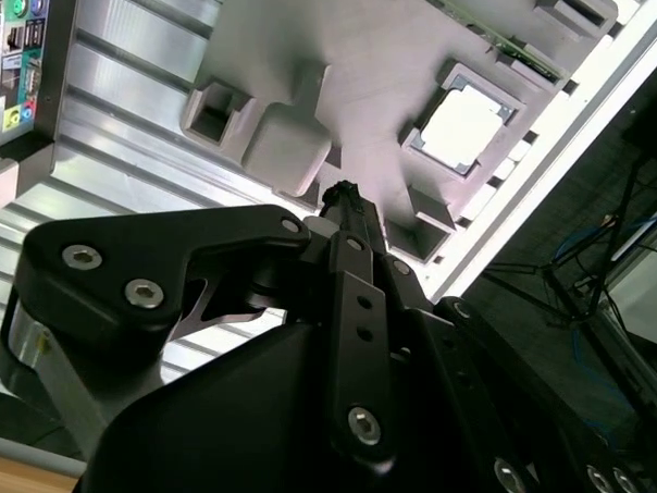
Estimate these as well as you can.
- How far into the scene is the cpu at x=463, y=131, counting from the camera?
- Roughly 287 mm.
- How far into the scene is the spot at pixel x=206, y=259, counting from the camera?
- Roughly 95 mm.
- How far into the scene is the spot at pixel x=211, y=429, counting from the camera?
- Roughly 61 mm.
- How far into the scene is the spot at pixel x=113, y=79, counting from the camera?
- Roughly 294 mm.
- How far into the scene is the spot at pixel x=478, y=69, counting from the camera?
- Roughly 281 mm.
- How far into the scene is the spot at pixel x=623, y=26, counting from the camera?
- Roughly 272 mm.
